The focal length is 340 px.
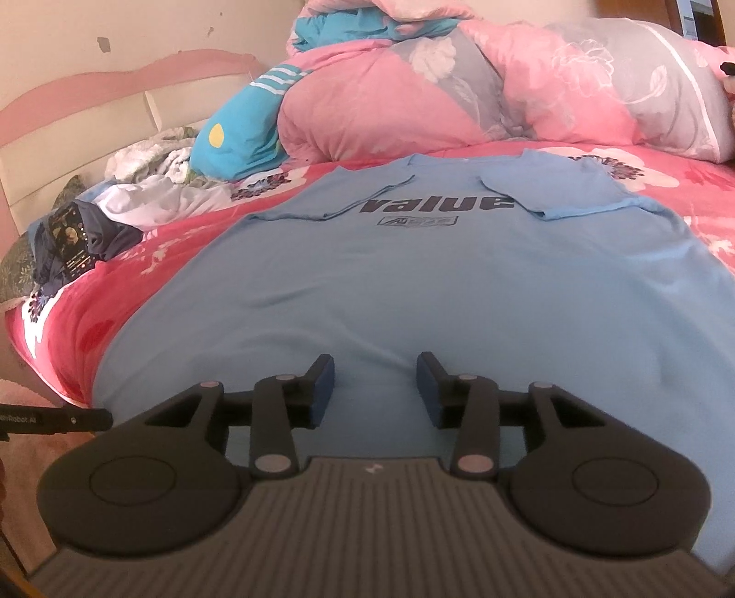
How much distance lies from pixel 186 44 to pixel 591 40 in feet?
5.15

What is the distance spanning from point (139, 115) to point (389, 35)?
0.94 metres

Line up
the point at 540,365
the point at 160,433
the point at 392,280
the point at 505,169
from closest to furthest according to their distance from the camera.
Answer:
1. the point at 160,433
2. the point at 540,365
3. the point at 392,280
4. the point at 505,169

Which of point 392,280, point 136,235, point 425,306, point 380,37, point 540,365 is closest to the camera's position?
point 540,365

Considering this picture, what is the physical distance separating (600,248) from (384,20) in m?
0.74

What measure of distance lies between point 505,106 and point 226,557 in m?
0.68

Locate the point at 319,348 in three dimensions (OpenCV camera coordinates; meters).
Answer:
(-0.029, 0.035, 0.182)

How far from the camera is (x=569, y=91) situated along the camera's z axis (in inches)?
17.26

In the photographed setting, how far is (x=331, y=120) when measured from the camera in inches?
23.08

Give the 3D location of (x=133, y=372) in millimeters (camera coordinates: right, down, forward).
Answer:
(-180, 66, 205)

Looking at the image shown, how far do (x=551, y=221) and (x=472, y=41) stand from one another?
445mm

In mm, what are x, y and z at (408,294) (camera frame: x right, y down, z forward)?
(21, 6, 214)

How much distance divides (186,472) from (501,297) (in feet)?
0.59

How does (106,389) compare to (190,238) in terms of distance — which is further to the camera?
(190,238)

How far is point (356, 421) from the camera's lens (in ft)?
0.46

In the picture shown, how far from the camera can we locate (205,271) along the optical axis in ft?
1.03

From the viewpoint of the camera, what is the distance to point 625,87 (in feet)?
1.24

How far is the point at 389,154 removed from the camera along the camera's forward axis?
597mm

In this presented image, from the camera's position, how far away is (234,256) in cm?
33.2

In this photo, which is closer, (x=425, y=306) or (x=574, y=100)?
(x=425, y=306)

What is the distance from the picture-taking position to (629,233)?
0.21 metres

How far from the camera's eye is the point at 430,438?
126mm

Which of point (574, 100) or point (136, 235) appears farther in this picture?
point (136, 235)
